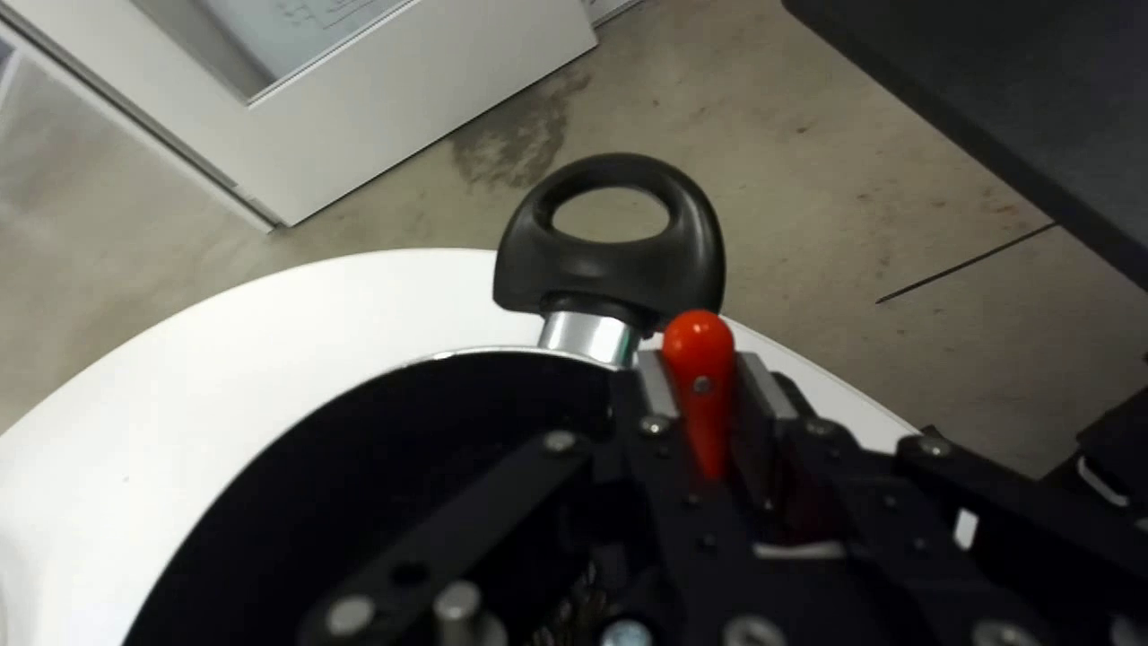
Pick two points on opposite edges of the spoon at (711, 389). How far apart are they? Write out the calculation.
Real size ≈ 3.5 cm
Edges: (686, 312), (729, 444)
Size in pixels = √((729 - 686)² + (444 - 312)²) = 139 px
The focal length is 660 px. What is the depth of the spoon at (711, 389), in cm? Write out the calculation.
Distance from the camera = focal length · real size / size in pixels = 660 · 3.5 / 139 = 16.6 cm
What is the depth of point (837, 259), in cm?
104.3
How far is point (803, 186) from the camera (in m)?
1.127
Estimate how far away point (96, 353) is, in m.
1.780
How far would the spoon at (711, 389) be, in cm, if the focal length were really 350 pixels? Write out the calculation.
Distance from the camera = focal length · real size / size in pixels = 350 · 3.5 / 139 = 8.8 cm
